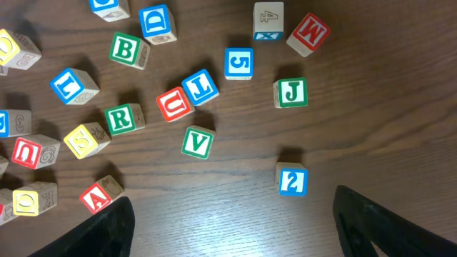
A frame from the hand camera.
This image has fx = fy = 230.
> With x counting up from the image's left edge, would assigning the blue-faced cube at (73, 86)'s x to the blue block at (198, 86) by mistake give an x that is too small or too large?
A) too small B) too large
A
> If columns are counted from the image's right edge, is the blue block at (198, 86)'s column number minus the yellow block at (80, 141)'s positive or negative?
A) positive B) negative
B
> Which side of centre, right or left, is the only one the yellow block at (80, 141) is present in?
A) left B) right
A
